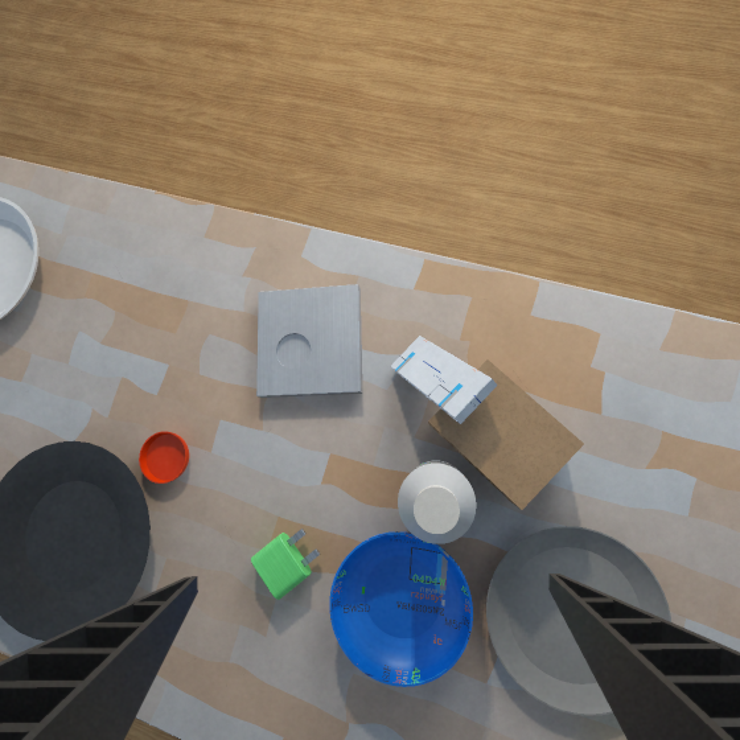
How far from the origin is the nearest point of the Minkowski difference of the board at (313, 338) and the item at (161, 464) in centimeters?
8.7
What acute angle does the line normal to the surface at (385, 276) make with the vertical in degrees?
0
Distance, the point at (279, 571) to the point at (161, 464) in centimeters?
16.3
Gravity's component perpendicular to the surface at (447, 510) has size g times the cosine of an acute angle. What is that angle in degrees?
0
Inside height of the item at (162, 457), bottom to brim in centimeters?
0.8
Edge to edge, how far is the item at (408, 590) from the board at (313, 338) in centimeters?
12.8
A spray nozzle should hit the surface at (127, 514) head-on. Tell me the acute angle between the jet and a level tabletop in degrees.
69
